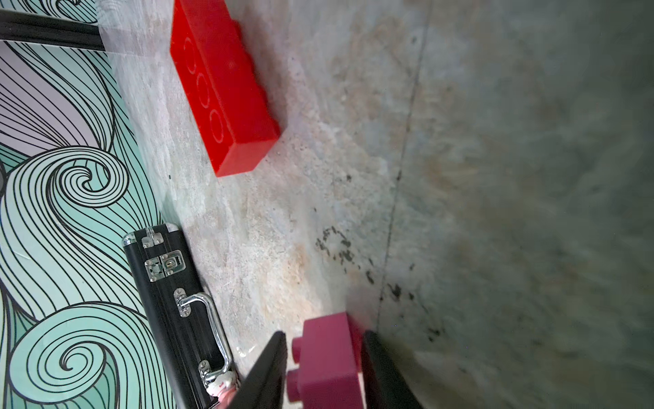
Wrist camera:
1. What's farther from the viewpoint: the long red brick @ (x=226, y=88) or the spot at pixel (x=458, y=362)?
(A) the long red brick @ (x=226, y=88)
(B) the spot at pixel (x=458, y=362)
A
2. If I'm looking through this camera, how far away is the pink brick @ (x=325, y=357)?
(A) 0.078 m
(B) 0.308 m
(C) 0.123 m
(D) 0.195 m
A
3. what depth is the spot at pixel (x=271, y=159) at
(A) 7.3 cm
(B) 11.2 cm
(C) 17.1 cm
B
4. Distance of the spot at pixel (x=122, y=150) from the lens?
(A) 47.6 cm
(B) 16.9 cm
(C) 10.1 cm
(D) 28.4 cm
A
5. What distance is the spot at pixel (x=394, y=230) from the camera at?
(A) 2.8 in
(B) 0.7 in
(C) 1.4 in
A
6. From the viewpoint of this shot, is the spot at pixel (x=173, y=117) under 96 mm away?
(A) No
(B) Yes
A
